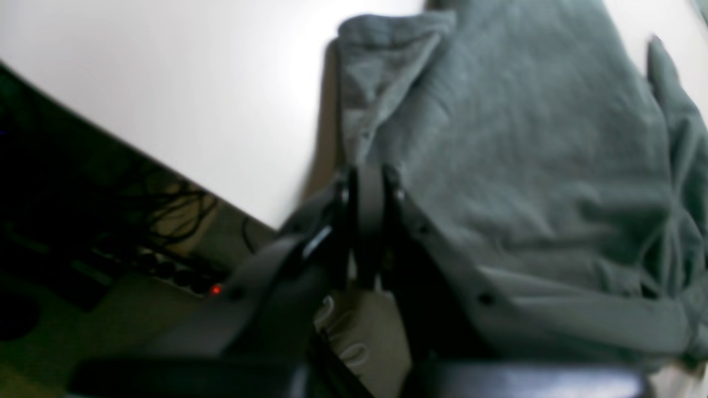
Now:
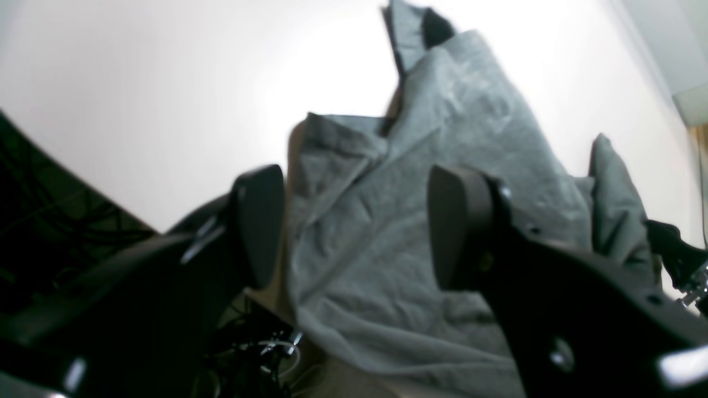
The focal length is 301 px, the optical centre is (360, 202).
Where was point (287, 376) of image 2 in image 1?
[323, 322]
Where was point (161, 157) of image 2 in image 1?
[155, 76]
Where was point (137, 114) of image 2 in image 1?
[119, 25]
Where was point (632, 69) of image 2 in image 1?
out of view
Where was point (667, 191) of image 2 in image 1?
out of view
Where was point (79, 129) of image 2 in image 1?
[55, 46]
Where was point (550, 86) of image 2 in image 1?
out of view
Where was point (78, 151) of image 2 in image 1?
[58, 73]
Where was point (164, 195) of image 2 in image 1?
[165, 122]
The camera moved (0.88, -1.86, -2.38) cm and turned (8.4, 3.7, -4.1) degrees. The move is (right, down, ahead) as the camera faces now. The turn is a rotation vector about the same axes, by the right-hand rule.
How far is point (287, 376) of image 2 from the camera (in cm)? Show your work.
Match in image 1: (323, 322)
Lens distortion: small
Without the rotation = (323, 322) rotated by (-8.4, -3.7, 4.1) degrees = (289, 374)
Parallax in x = 289 − 287 = 2 px, too small to triangulate
Estimated depth ≈ 78.7 cm
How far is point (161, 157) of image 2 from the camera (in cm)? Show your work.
Match in image 1: (155, 76)
Lens distortion: small
Without the rotation = (155, 76) rotated by (-8.4, -3.7, 4.1) degrees = (145, 106)
Parallax in y = 106 − 157 = -51 px
Pixels from centre = 106 − 202 = -96 px
Depth = (focal length × move down − pixels from centre × move ahead) / parallax = (301 × (-1.86) − (-96) × (-2.38)) / (-51) = (-559.86 − 228.48) / (-51) = -788.34 / (-51) = 15.5 cm
